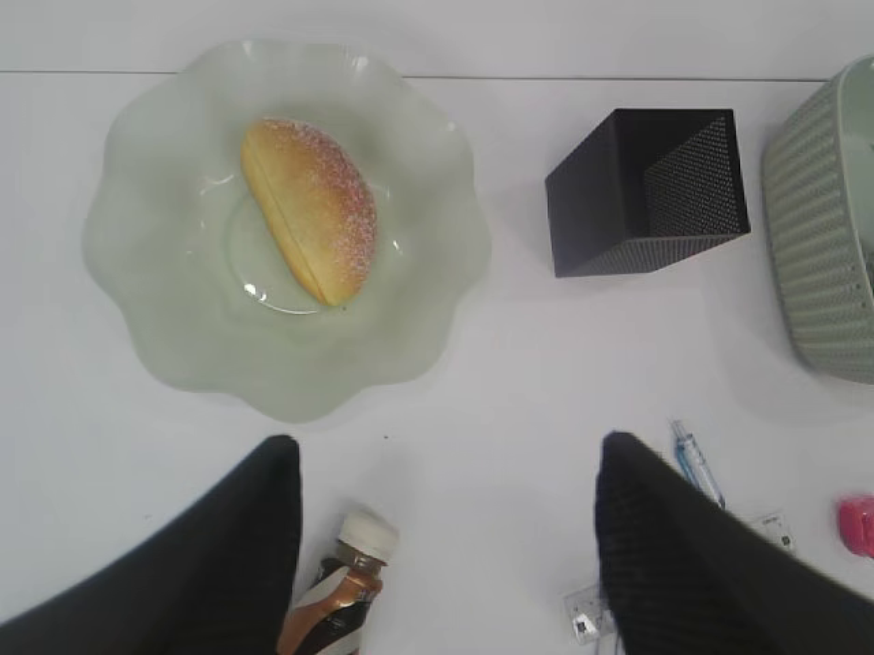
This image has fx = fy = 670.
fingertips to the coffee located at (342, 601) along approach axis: 7 inches.
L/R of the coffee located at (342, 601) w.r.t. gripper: Left.
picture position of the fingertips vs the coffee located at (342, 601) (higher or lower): Higher.
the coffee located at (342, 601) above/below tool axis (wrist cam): Down: 8 inches.
